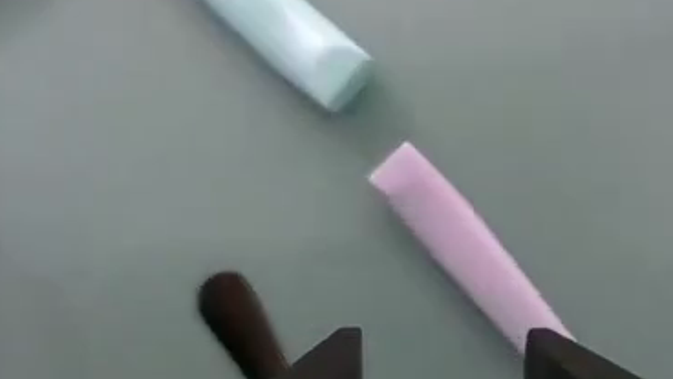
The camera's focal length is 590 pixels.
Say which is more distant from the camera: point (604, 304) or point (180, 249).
point (180, 249)

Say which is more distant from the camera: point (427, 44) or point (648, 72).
point (427, 44)

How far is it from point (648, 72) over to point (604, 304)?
0.056m

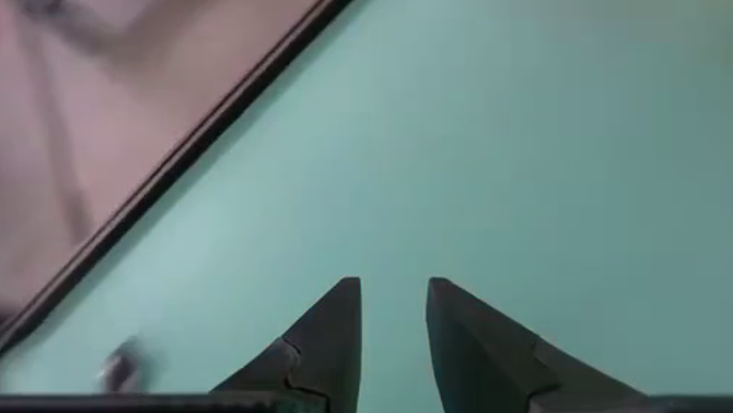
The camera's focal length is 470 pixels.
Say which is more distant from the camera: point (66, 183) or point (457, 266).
point (66, 183)

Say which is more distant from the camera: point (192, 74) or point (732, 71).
point (192, 74)

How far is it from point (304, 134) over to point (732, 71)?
0.279m

